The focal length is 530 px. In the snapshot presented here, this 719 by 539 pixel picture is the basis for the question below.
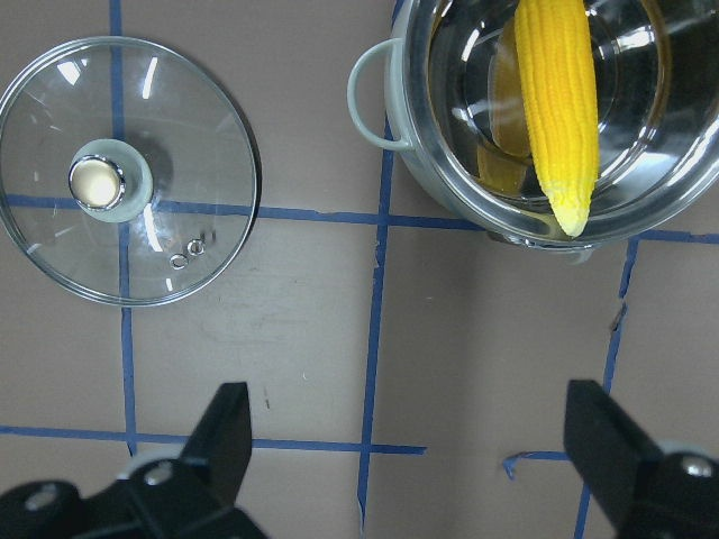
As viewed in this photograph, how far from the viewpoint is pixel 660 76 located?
0.40 m

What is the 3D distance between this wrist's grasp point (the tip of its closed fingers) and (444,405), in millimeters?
386

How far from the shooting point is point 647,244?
49.5 centimetres

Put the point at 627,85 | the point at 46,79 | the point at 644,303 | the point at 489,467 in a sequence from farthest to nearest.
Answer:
the point at 489,467
the point at 644,303
the point at 46,79
the point at 627,85

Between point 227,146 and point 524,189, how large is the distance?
0.850 feet

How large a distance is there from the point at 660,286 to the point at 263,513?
1.508 ft

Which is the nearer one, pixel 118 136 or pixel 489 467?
pixel 118 136

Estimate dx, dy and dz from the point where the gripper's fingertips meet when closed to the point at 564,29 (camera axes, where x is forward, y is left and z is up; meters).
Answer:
(0.197, -0.122, 0.201)

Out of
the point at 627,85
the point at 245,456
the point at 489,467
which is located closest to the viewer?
the point at 245,456

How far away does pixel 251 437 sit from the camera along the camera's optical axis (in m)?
0.15

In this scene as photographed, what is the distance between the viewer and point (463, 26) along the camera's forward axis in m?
0.41

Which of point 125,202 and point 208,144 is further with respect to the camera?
point 208,144

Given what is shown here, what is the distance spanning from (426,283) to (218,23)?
0.958ft

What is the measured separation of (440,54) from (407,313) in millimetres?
232

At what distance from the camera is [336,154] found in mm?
470

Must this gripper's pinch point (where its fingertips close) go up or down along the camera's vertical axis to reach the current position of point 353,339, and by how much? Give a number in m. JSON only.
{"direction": "down", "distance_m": 0.031}

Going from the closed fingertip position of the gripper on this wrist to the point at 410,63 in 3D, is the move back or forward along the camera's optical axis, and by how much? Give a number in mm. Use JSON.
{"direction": "forward", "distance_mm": 173}

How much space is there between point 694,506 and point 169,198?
0.46 meters

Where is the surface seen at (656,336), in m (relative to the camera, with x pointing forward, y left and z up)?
(0.515, -0.283, -0.067)

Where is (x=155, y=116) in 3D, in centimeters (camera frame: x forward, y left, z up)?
(45.9, 18.6, 13.3)

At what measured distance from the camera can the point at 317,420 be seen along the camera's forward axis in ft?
1.73

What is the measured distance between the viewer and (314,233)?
48.5cm

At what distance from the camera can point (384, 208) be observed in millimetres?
482

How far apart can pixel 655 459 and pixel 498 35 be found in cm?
38.7

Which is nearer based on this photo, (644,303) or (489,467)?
(644,303)

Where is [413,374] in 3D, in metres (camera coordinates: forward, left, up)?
(0.518, -0.044, -0.105)

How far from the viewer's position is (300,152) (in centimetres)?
46.9
